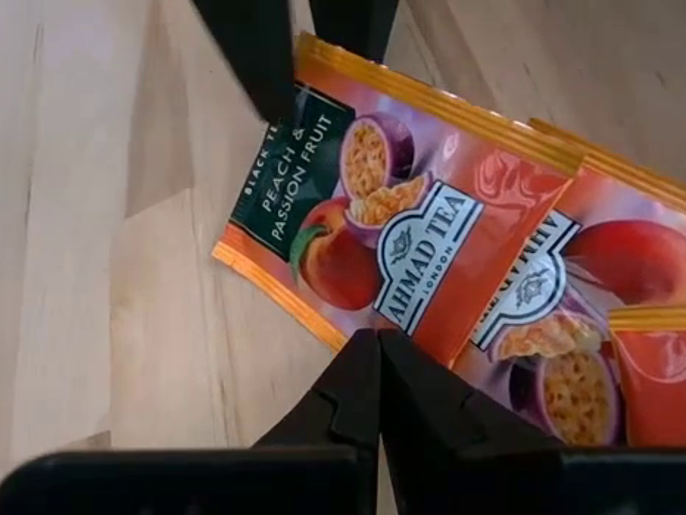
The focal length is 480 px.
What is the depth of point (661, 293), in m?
0.08
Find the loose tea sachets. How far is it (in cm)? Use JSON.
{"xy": [448, 250], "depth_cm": 9.6}
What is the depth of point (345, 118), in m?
0.11
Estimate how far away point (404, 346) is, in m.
0.09
